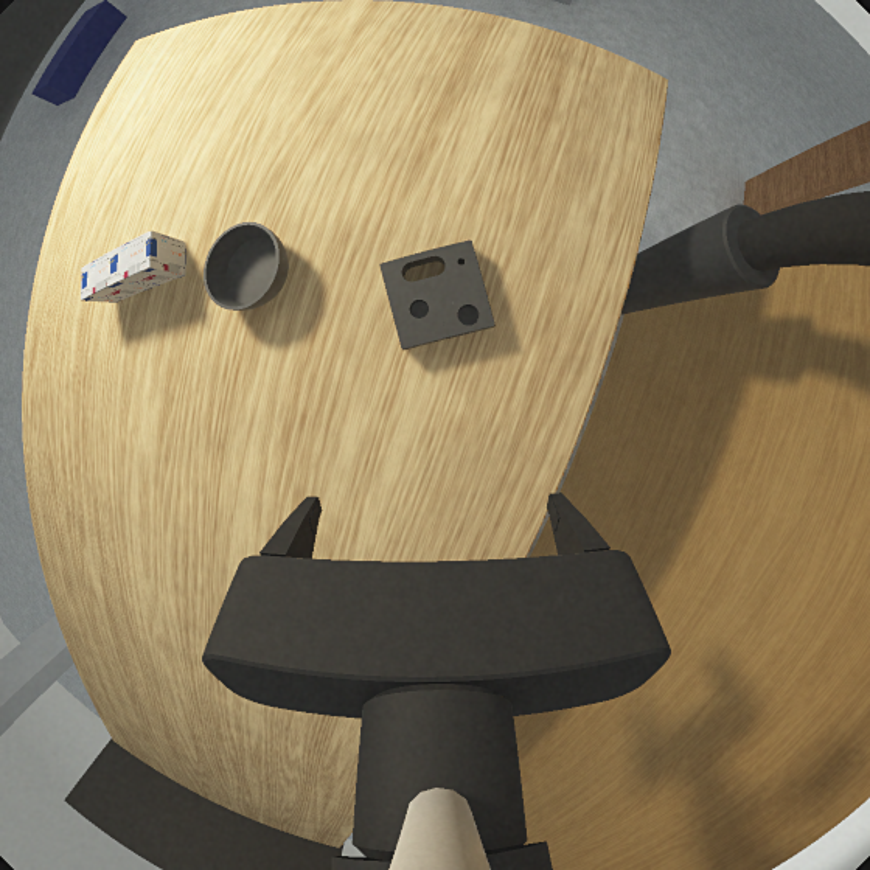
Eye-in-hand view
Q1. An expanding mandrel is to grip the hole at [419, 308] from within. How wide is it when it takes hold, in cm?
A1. 1.5 centimeters

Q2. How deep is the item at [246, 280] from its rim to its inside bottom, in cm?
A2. 2.8 centimeters

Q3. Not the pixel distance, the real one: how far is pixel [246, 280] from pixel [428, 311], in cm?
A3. 17.4 centimeters

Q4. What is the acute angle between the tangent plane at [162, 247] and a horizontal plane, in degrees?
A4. 90 deg

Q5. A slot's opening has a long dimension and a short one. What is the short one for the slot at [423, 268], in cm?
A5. 1.7 centimeters

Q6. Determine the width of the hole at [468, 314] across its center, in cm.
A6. 1.7 centimeters

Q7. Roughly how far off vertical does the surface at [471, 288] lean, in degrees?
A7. 90 deg

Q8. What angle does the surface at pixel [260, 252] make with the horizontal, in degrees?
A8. 0 deg

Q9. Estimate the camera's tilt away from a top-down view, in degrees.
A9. 12 deg

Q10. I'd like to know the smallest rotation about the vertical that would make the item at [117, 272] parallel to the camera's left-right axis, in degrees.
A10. 4 deg

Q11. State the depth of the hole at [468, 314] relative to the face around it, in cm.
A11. 1.2 centimeters

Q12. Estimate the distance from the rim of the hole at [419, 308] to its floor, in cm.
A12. 1.0 centimeters

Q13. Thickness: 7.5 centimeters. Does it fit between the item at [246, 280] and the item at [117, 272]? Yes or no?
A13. no

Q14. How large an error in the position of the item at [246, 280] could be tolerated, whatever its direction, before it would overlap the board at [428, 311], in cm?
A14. 8.2 centimeters

